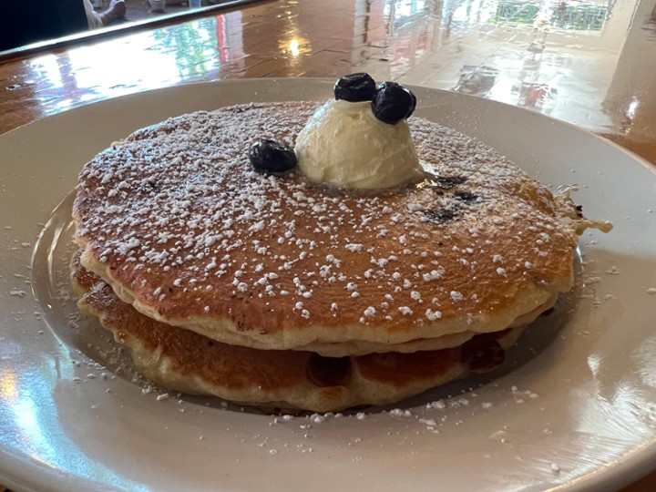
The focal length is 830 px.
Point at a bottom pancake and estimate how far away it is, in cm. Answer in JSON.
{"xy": [280, 369], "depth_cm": 23.2}
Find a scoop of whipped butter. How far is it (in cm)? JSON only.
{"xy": [355, 148], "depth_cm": 27.3}
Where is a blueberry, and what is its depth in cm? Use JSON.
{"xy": [271, 156], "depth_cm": 27.5}
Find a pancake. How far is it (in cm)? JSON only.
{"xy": [322, 240], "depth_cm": 24.6}
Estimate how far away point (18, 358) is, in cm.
22.4
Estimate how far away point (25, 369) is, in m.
0.22
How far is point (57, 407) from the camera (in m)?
0.21
